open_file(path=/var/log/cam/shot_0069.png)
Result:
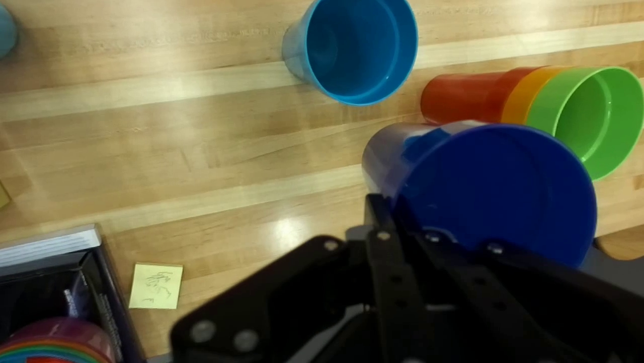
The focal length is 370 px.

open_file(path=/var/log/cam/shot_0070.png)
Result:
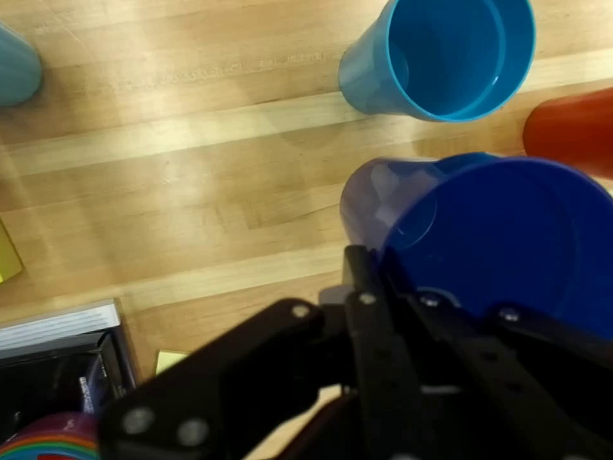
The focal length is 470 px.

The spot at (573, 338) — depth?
~113 mm
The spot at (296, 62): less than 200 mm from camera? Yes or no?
no
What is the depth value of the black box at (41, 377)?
~353 mm
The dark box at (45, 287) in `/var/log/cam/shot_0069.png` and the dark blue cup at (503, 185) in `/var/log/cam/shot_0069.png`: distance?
~400 mm
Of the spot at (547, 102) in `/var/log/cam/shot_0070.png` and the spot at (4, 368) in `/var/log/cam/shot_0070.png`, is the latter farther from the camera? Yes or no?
no
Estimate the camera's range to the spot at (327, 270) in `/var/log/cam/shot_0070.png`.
~435 mm
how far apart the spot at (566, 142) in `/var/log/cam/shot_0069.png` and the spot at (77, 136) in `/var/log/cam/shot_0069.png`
~469 mm
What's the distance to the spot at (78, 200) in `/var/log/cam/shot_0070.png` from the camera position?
~386 mm
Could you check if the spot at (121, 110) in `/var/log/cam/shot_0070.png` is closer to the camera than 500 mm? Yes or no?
yes
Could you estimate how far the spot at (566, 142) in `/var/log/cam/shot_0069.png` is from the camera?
~339 mm
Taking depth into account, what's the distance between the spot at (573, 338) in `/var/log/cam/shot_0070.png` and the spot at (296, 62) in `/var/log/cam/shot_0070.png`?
~336 mm
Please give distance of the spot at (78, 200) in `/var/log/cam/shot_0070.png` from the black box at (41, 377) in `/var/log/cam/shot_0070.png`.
~142 mm
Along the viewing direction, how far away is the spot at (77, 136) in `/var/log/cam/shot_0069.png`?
~368 mm
